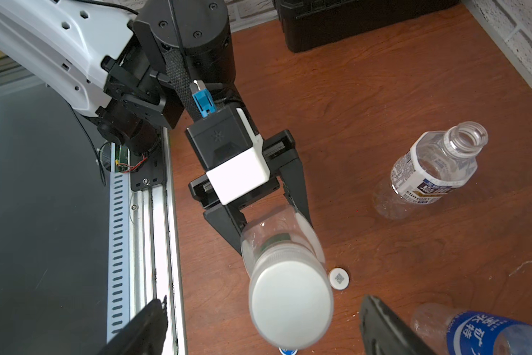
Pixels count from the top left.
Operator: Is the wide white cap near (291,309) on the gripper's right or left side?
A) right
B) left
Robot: A)
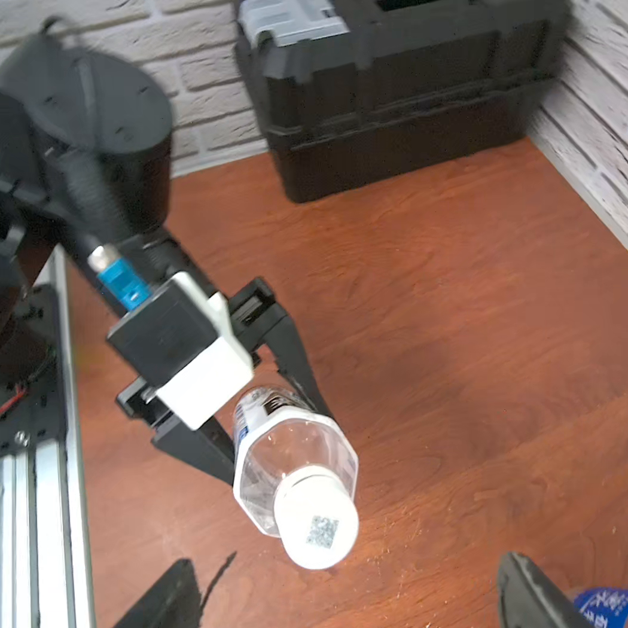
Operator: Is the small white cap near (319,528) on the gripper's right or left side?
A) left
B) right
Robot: A)
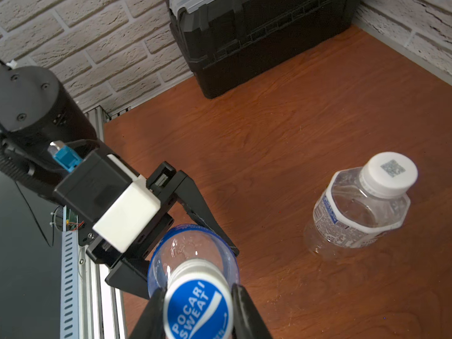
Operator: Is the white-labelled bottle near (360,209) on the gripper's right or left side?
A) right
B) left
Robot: A)
